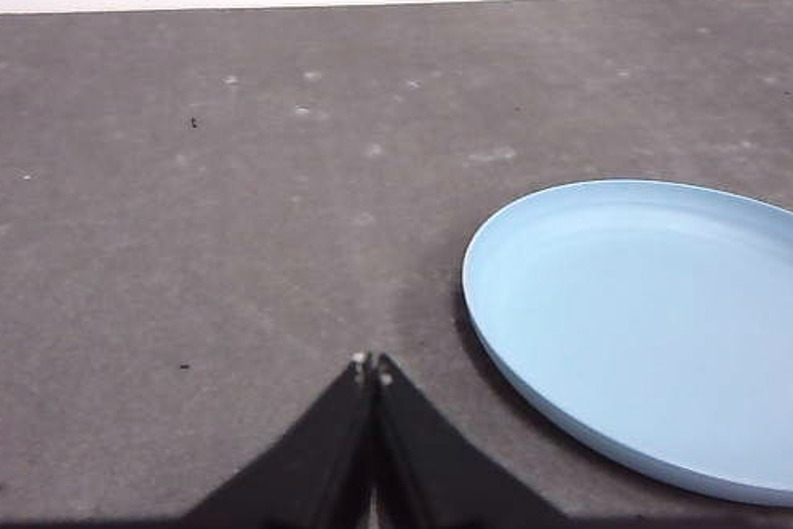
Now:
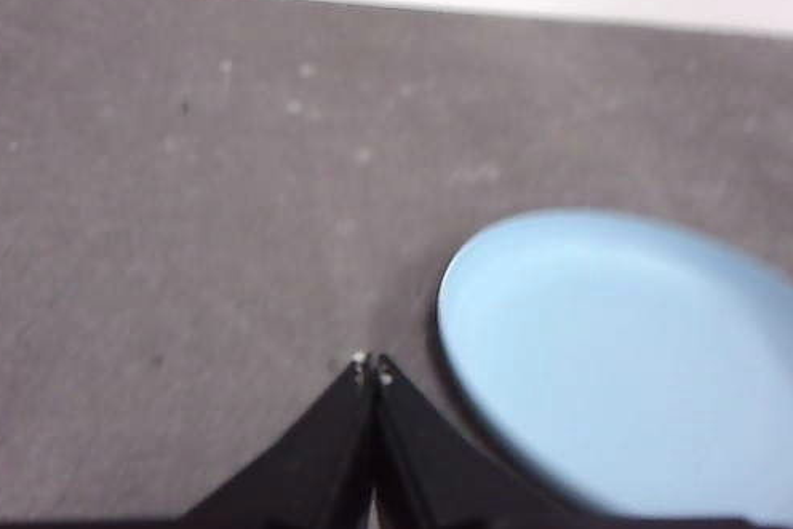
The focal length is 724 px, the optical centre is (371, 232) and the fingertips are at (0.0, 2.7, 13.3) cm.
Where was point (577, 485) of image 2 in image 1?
[624, 451]
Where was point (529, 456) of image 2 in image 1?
[571, 425]
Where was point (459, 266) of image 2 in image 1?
[480, 245]
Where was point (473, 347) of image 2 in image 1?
[502, 321]
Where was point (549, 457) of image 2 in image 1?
[589, 427]
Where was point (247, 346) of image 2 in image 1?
[272, 343]
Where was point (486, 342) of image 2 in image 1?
[514, 316]
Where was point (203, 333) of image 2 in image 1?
[228, 335]
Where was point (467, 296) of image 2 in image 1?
[491, 273]
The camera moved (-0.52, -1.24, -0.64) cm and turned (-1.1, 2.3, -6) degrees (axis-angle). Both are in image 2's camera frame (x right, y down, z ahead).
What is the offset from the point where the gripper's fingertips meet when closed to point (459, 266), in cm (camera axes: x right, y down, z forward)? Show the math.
Match in image 1: (480, 245)
Lens distortion: small
Without the rotation = (480, 245) rotated by (1.1, -2.3, 6) degrees = (449, 241)
Disparity in y = 241 - 266 = -25 px
Pixels from centre = 241 - 232 = 9 px
Depth = (focal length × move down - pixels from centre × move ahead) / disparity = (724 × (-1.24) - 9 × (-0.64)) / (-25) = (-897.76 - (-5.76)) / (-25) = -892 / (-25) = 35.7 cm
Right of the camera = (x - centre x) × depth / focal length = (459 - 371) × 35.7 / 724 = 4.3 cm
Down from the camera = (y - centre y) × depth / focal length = (266 - 232) × 35.7 / 724 = 1.7 cm
From the fingertips = (right, down, depth) - fingertips = (4.3, 1.7, 35.7) - (0.0, 2.7, 13.3) = (4.3, -1.0, 22.4) cm
Would closing now pinch that exact spot? no
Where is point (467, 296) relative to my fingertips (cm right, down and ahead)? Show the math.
Match in image 1: (491, 273)
Lens distortion: small
Without the rotation = (491, 273) rotated by (1.1, -2.3, 6) degrees = (457, 270)
Disparity in y = 270 - 296 = -26 px
Pixels from centre = 270 - 232 = 38 px
Depth = (focal length × move down - pixels from centre × move ahead) / disparity = (724 × (-1.24) - 38 × (-0.64)) / (-26) = (-897.76 - (-24.32)) / (-26) = -873.44 / (-26) = 33.6 cm
Right of the camera = (x - centre x) × depth / focal length = (467 - 371) × 33.6 / 724 = 4.5 cm
Down from the camera = (y - centre y) × depth / focal length = (296 - 232) × 33.6 / 724 = 3.0 cm
From the fingertips = (right, down, depth) - fingertips = (4.5, 3.0, 33.6) - (0.0, 2.7, 13.3) = (4.5, 0.3, 20.3) cm
Would closing now pinch that exact spot? no
